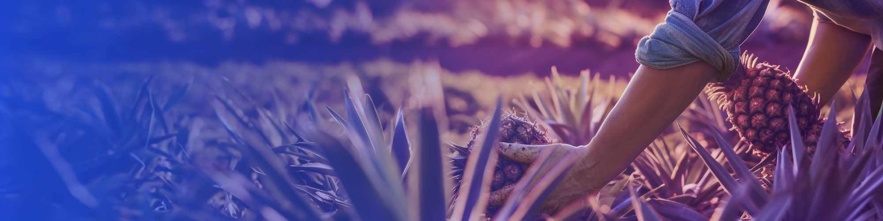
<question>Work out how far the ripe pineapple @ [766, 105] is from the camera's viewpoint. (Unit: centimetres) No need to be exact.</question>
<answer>80 centimetres</answer>
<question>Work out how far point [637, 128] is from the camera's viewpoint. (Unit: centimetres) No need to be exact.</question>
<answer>65 centimetres</answer>
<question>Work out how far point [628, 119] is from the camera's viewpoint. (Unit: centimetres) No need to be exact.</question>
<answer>65 centimetres</answer>
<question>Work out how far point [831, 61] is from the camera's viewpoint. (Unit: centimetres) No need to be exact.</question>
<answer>90 centimetres</answer>
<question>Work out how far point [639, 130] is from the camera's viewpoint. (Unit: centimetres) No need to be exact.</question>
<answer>65 centimetres</answer>
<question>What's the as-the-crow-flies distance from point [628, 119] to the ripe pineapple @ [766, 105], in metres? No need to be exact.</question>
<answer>0.27 metres</answer>
